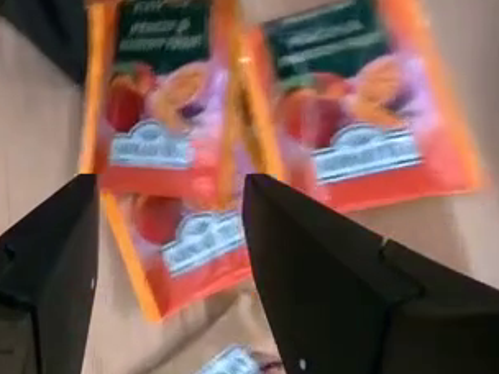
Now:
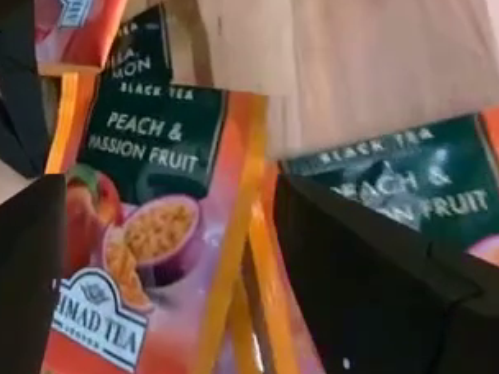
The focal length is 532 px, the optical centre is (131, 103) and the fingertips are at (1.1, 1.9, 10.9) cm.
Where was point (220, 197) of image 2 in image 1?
[219, 57]
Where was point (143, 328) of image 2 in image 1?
[186, 142]
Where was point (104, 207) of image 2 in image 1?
[142, 83]
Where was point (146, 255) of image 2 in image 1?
[180, 101]
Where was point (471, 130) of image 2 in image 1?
[365, 3]
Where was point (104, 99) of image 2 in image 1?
[125, 17]
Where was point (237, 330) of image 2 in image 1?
[243, 130]
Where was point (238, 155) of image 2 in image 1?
[224, 31]
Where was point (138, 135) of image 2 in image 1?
[156, 33]
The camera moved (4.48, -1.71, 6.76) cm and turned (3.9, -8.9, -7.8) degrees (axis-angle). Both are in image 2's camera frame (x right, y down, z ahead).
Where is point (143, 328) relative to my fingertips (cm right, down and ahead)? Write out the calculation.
Match in image 1: (186, 142)
Lens distortion: small
Corrected for the turn = (186, 142) rotated by (-3.9, 8.9, 7.8) degrees = (264, 193)
Parallax in y = 193 − 328 = -135 px
Pixels from centre = 193 − 103 = 90 px
Depth = (focal length × move down − pixels from centre × move ahead) / parallax = (532 × (-1.71) − 90 × 6.76) / (-135) = (-909.72 − 608.4) / (-135) = -1518.12 / (-135) = 11.2 cm
Right of the camera = (x − centre x) × depth / focal length = (143 − 131) × 11.2 / 532 = 0.3 cm
Down from the camera = (y − centre y) × depth / focal length = (328 − 103) × 11.2 / 532 = 4.7 cm
From the fingertips = (right, down, depth) − fingertips = (0.3, 4.7, 11.2) − (1.1, 1.9, 10.9) = (-0.8, 2.8, 0.3) cm
Between the fingers? no
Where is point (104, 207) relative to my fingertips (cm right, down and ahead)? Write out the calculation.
Match in image 1: (142, 83)
Lens distortion: small
Corrected for the turn = (142, 83) rotated by (-3.9, 8.9, 7.8) degrees = (226, 127)
Parallax in x = 226 − 104 = 122 px
Pixels from centre = 226 − 131 = 95 px
Depth = (focal length × move right − pixels from centre × move ahead) / parallax = (532 × 4.48 − 95 × 6.76) / 122 = (2383.36 − 642.2) / 122 = 1741.16 / 122 = 14.3 cm
Right of the camera = (x − centre x) × depth / focal length = (104 − 131) × 14.3 / 532 = -0.7 cm
Down from the camera = (y − centre y) × depth / focal length = (207 − 103) × 14.3 / 532 = 2.8 cm
From the fingertips = (right, down, depth) − fingertips = (-0.7, 2.8, 14.3) − (1.1, 1.9, 10.9) = (-1.8, 0.9, 3.4) cm
Between the fingers? no
